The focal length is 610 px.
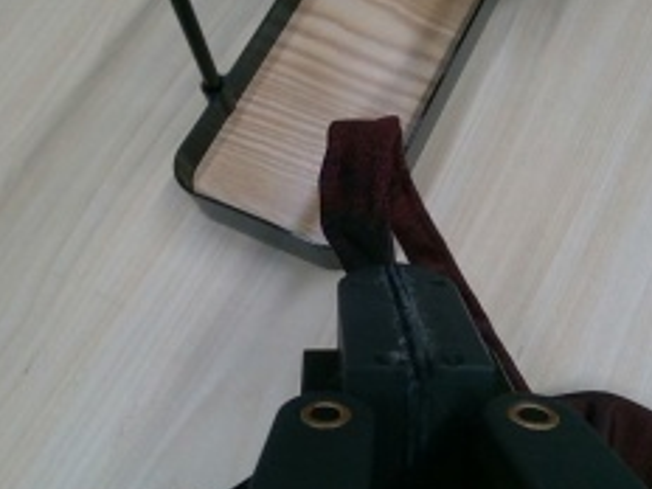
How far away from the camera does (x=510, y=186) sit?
294 mm

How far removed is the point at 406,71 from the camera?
313 millimetres

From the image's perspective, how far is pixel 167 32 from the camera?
1.168ft

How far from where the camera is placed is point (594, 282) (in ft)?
0.89

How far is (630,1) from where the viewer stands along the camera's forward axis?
0.33m

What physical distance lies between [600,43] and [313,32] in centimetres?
15.0

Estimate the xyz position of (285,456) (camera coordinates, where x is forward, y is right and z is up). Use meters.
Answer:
(0.065, -0.004, -0.023)

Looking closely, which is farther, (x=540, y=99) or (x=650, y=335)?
(x=540, y=99)

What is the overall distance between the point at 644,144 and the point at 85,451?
0.979ft

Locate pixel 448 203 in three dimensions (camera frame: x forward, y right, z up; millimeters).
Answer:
(294, 59, 19)

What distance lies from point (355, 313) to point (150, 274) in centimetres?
21.8

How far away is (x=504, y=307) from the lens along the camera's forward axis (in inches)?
10.66

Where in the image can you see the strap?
(363, 195)

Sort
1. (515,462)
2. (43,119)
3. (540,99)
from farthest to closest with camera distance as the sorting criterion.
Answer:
(43,119)
(540,99)
(515,462)

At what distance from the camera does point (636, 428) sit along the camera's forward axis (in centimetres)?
23.6

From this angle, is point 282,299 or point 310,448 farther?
point 282,299

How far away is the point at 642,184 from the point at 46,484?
12.03 inches

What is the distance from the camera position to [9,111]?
1.139ft
